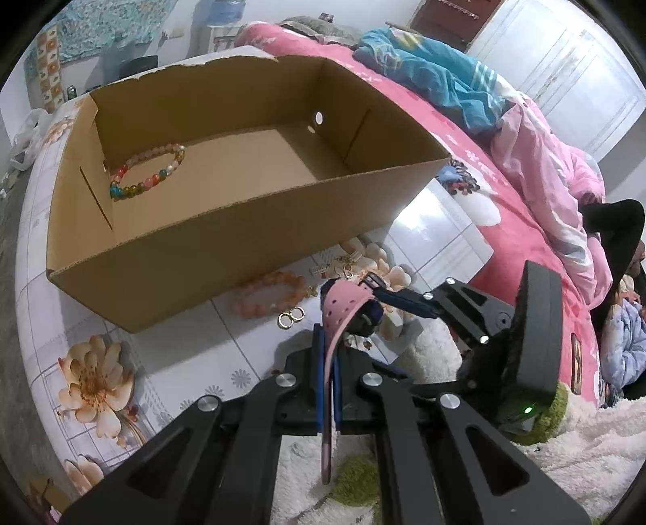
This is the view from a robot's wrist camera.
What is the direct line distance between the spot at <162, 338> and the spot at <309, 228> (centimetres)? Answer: 14.3 centimeters
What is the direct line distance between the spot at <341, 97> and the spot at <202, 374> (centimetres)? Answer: 32.9 centimeters
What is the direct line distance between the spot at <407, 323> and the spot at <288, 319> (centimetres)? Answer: 11.8 centimeters
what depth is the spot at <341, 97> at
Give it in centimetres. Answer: 25.4 centimeters
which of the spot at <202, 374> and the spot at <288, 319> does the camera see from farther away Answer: the spot at <288, 319>
